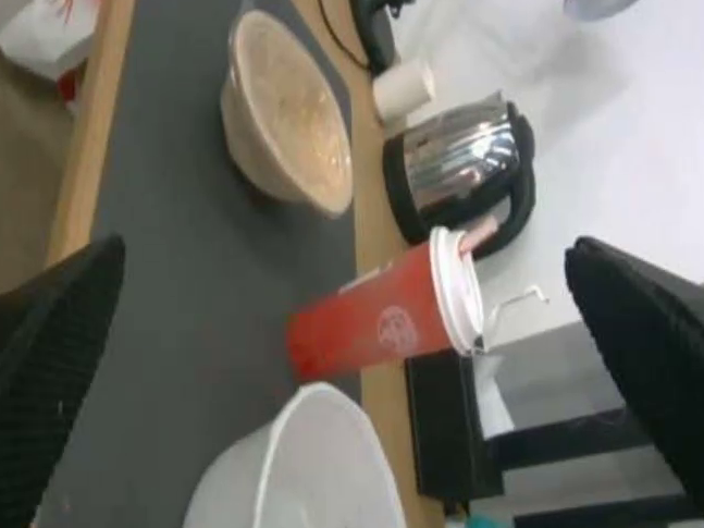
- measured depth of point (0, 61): 113.7 cm
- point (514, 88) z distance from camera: 104.2 cm
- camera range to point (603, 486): 127.1 cm
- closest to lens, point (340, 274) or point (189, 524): point (189, 524)
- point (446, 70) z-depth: 114.8 cm
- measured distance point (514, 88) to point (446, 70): 16.3 cm
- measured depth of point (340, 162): 62.2 cm
